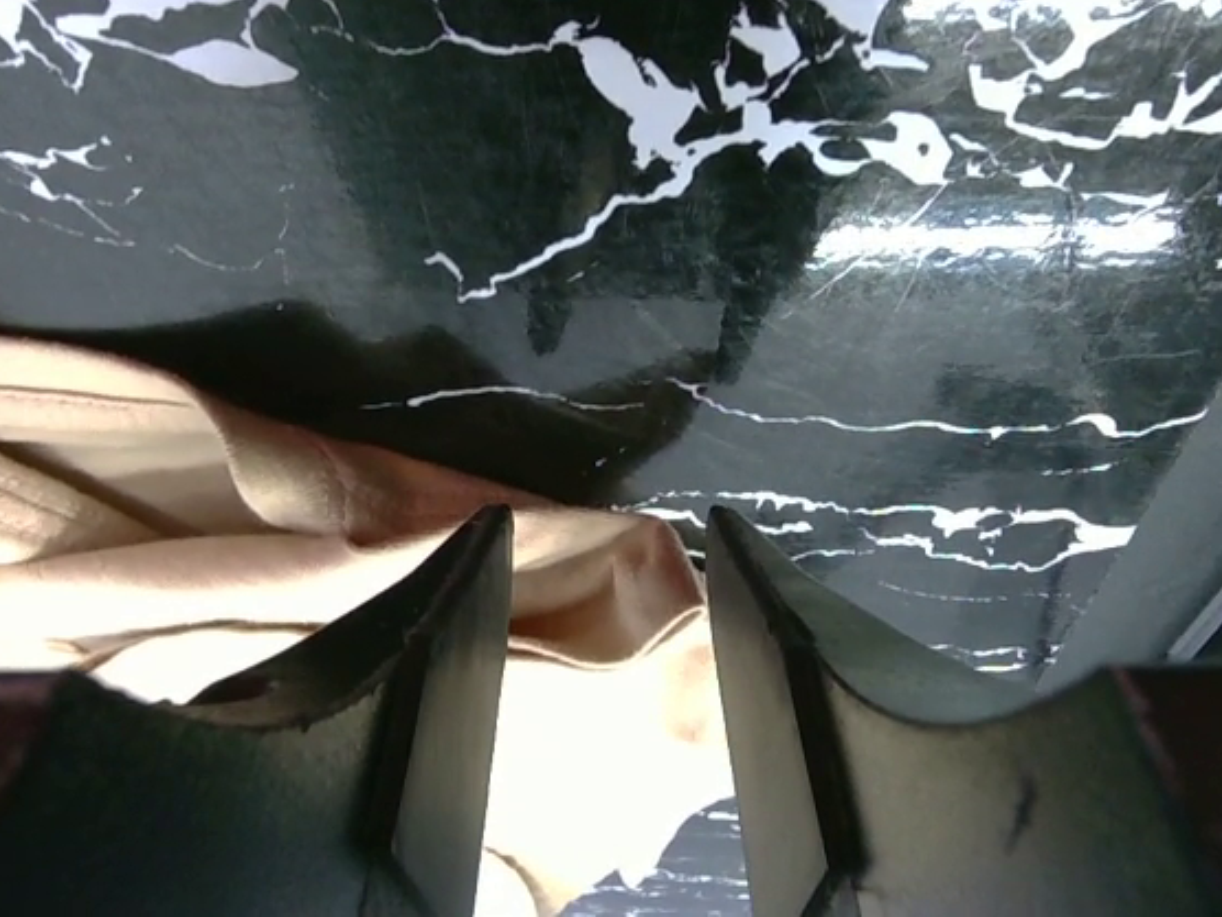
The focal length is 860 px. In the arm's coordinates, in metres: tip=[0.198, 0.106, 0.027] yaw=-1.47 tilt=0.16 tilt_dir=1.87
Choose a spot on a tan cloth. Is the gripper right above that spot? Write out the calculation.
Tan cloth: at (214, 555)
Spot straight below the gripper: (627, 426)
Error right in the image ≈ -0.079 m
Error up in the image ≈ -0.024 m
Image right, in the arm's axes = (cos(yaw), sin(yaw)) = (cos(-1.47), sin(-1.47)) = (0.101, -0.995)
Image up, in the arm's axes = (-sin(yaw), cos(yaw)) = (0.995, 0.101)
Move = error right * image right + error up * image up = -0.079 * (0.101, -0.995) + (-0.024) * (0.995, 0.101) = (-0.032, 0.076) m
Target = tip + move = (0.198, 0.106) + (-0.032, 0.076) = (0.166, 0.182) m
Length of the move = sqrt((-0.032)^2 + 0.076^2) = 0.082 m
Lined up (within 0.02 m)? 0.082 >= 0.02, so no
